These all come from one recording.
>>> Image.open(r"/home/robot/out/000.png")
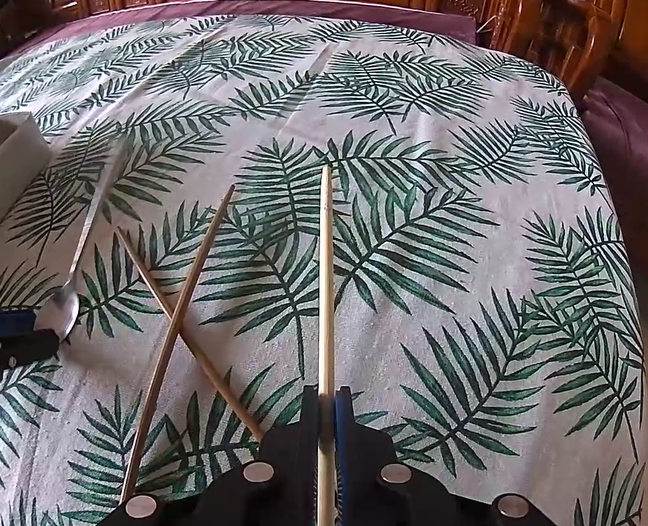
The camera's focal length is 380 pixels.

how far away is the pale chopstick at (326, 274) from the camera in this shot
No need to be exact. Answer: Its depth is about 15cm.
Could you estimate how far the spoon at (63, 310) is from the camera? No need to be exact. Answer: Close to 19cm.
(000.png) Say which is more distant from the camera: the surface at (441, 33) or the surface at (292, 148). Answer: The surface at (441, 33) is more distant.
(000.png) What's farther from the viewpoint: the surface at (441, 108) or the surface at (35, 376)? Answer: It's the surface at (441, 108).
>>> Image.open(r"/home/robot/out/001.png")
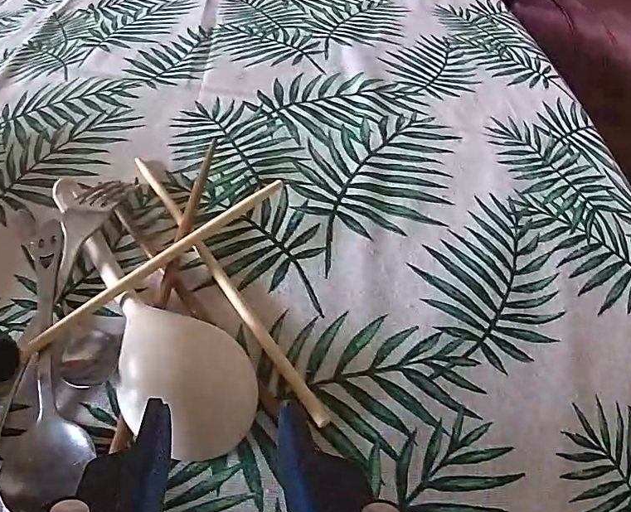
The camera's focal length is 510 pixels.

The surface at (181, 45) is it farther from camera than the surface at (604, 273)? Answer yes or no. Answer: Yes
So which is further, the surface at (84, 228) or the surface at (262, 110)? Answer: The surface at (262, 110) is more distant.
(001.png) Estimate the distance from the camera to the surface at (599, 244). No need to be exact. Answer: The camera is 26cm from the surface at (599, 244).
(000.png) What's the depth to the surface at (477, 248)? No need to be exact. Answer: I'd say 22cm.
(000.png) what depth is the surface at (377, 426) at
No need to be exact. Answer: Its depth is about 16cm.
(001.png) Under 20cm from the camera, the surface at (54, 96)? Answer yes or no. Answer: No
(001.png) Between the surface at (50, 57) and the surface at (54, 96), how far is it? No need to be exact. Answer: It comes to 8cm.
